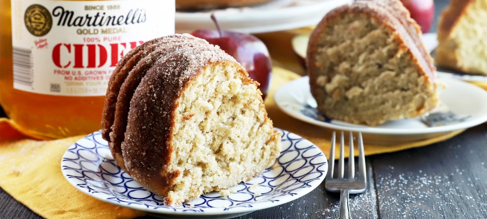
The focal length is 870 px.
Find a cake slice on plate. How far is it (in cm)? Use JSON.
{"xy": [187, 119], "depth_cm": 49.1}
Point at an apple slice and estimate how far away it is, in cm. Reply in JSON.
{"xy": [301, 47], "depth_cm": 80.6}
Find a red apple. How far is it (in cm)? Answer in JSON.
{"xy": [242, 52], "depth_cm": 68.4}
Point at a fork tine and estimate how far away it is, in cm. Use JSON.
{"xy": [361, 159], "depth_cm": 56.3}
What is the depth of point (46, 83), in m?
0.592
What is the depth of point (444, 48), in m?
0.778
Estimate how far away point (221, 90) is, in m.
0.506
